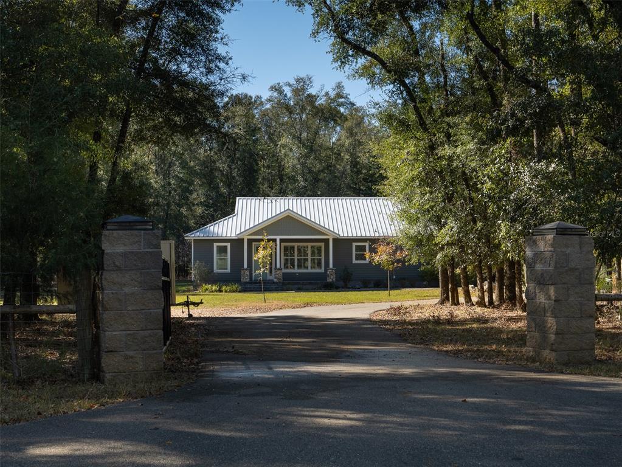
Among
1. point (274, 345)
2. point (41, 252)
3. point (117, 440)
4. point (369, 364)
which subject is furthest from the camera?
point (274, 345)

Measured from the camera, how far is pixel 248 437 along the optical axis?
5344 mm

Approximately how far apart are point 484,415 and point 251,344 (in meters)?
6.93

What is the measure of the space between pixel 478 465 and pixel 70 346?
17.6 ft

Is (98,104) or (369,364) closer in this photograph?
(369,364)

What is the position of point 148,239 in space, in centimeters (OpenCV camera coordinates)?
(-191, 8, 786)

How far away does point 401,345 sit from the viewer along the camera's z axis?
12.5m

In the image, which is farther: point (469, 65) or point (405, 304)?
point (405, 304)

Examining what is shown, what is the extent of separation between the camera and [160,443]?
5.20 m

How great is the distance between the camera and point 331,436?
5355 mm

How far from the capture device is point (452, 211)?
64.0 ft

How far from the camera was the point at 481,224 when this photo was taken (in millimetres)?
18312

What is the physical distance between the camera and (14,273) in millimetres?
7766

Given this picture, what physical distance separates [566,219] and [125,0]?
421 inches

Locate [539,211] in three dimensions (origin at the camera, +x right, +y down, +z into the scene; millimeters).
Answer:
(4760, -451, 13930)

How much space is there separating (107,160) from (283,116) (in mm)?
43779

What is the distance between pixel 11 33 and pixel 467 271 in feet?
57.5

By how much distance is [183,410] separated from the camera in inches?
247

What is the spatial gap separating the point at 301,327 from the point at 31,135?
8.59 m

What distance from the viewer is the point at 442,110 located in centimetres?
1895

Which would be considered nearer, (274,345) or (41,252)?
(41,252)

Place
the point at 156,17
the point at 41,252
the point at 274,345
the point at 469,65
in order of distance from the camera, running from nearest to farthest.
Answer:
the point at 41,252, the point at 274,345, the point at 156,17, the point at 469,65

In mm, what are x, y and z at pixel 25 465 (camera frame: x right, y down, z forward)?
(-2035, 1651, 4750)
